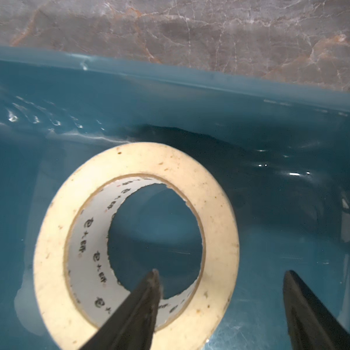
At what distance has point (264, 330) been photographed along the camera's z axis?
0.125 metres

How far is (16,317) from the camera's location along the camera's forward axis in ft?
0.598

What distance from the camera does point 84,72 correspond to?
0.113 m

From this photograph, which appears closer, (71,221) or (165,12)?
(71,221)

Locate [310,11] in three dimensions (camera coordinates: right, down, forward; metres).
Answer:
(0.109, -0.125, 0.137)

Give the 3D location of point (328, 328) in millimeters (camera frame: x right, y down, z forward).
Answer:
(49, 47, 56)

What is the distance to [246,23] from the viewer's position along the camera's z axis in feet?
0.502

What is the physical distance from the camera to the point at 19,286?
0.605 feet

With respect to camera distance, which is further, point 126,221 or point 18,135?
point 18,135

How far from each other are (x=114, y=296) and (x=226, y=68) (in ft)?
0.574

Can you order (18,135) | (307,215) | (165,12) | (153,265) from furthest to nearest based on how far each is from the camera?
(18,135)
(165,12)
(153,265)
(307,215)

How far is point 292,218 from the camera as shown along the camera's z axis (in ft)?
0.410

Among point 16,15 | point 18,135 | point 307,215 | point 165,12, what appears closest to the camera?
point 307,215

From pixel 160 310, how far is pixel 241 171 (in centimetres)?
9.9

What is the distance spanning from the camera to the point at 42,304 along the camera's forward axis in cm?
13.0

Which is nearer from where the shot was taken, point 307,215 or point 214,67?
point 307,215

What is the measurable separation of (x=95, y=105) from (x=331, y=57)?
17.6 cm

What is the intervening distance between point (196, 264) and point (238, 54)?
0.156 metres

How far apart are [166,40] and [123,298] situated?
0.190 metres

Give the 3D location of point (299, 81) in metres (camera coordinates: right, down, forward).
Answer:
(0.096, -0.068, 0.134)

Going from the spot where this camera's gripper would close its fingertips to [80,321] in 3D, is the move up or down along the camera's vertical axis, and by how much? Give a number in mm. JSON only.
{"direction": "down", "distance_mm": 24}

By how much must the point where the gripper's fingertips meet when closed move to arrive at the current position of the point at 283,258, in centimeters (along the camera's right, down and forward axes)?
(5.3, 0.6, 3.1)

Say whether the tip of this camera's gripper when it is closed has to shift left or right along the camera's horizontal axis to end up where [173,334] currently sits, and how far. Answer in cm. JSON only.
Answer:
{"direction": "left", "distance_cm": 2.2}

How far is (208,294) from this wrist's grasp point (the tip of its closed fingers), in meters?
0.012

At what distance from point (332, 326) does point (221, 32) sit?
0.189 metres

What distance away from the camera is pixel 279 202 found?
129 millimetres

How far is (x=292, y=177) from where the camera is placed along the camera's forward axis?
126 mm
